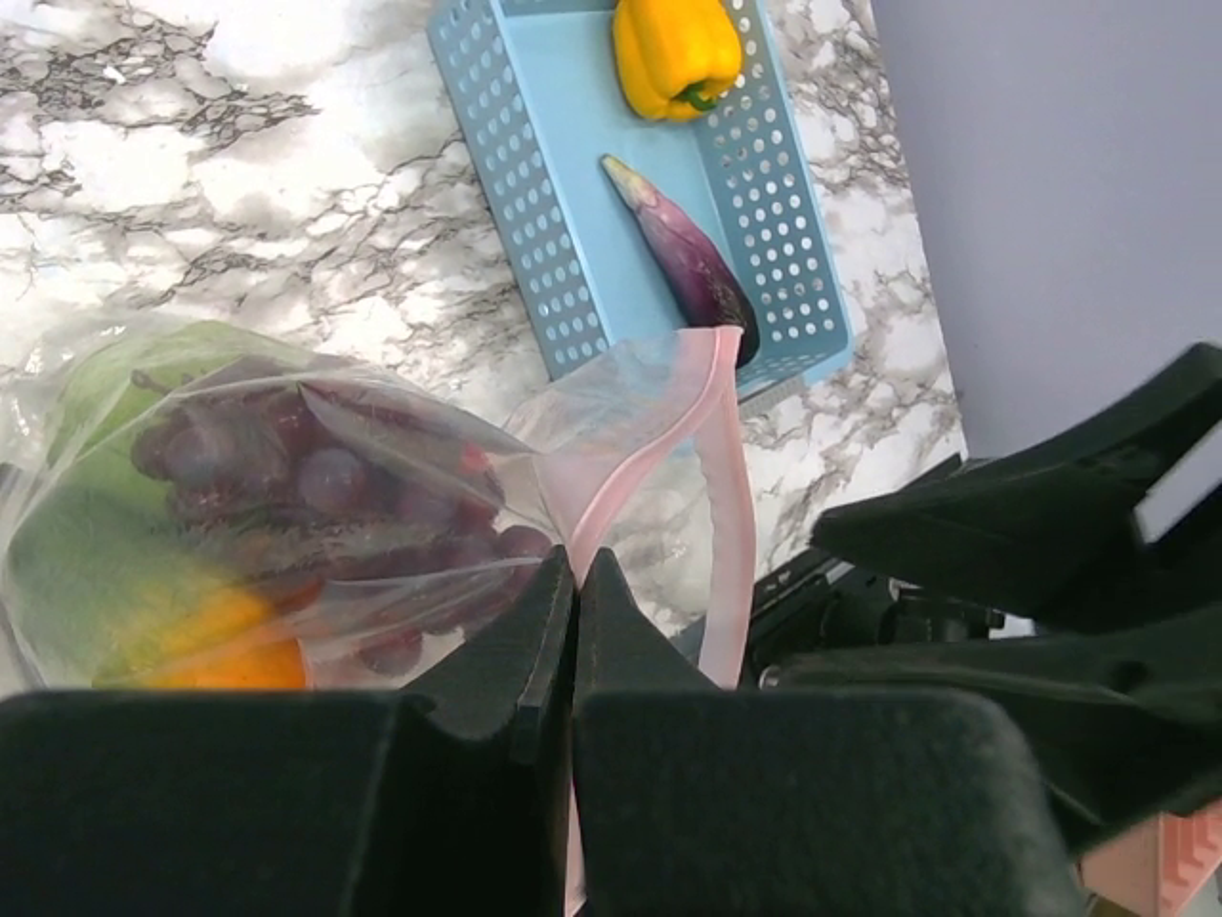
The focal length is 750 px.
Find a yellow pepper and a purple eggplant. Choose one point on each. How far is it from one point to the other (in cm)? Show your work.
Yellow pepper: pixel (673, 52), depth: about 47.0 cm
Purple eggplant: pixel (678, 258), depth: about 50.9 cm
Gap across the image: about 12.1 cm
Depth gap = 50.9 - 47.0 = 3.9 cm
Distance = sqrt(gap across the image^2 + depth gap^2) = sqrt(12.1^2 + 3.9^2) = 12.7 cm
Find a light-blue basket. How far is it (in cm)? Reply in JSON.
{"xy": [487, 172], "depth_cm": 44.3}
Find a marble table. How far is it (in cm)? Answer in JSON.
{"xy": [191, 230], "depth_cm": 36.5}
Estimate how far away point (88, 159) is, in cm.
34.0
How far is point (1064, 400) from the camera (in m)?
0.73
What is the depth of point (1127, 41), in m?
0.59
